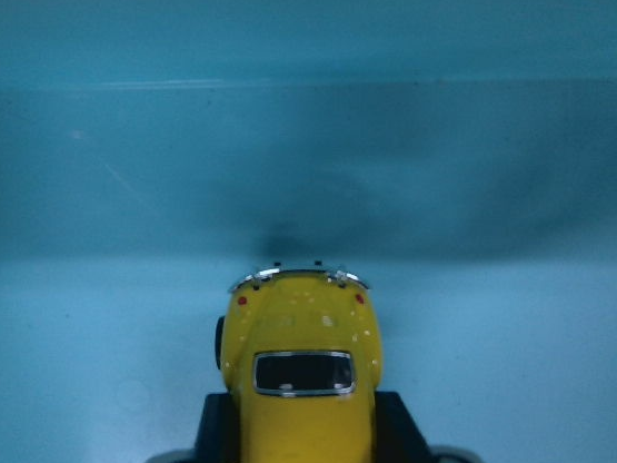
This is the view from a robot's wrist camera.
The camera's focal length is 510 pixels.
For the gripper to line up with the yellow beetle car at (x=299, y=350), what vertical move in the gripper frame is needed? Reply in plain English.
Aligning the fingers with the yellow beetle car at (x=299, y=350), as seen in the wrist camera, takes a vertical move of 3.2 cm up.
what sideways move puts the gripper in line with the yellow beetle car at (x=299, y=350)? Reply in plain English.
For the fingers to line up with the yellow beetle car at (x=299, y=350), the hand should shift 0.3 cm left.
